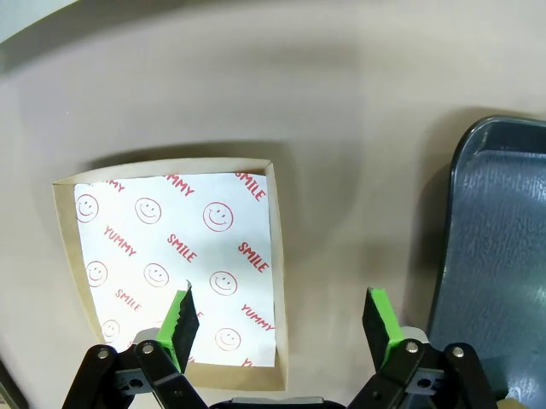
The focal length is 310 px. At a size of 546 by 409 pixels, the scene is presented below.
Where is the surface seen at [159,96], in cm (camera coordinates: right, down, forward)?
(-6.5, -6.4, 15.5)

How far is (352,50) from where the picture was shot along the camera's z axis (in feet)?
0.466

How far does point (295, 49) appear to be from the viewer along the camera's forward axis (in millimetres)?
144

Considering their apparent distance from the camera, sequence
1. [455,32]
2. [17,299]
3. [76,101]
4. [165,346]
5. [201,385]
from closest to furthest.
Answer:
[165,346]
[455,32]
[76,101]
[201,385]
[17,299]

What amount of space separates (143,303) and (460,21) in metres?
0.267

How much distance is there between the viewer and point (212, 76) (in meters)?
0.151

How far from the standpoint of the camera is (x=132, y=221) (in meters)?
0.175

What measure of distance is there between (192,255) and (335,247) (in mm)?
84

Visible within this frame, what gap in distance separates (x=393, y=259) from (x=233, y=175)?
0.104 m

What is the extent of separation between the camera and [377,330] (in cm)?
11.1

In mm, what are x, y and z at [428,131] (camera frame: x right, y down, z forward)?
(82, -44, 151)

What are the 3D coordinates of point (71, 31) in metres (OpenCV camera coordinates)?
(-0.135, -0.118, 0.145)

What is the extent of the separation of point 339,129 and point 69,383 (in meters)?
0.359

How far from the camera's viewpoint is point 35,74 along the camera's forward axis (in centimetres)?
15.4

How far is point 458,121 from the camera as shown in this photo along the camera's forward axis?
5.80 inches

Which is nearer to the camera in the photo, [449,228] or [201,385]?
[449,228]

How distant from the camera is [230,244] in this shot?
0.567ft

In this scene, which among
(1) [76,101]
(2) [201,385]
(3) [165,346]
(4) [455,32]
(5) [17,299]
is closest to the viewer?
(3) [165,346]

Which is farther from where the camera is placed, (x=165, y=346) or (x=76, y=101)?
(x=76, y=101)

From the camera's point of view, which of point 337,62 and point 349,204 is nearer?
point 337,62

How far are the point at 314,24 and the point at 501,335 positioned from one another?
24.8cm

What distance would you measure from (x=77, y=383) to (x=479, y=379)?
0.119 metres

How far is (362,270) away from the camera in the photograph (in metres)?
0.177
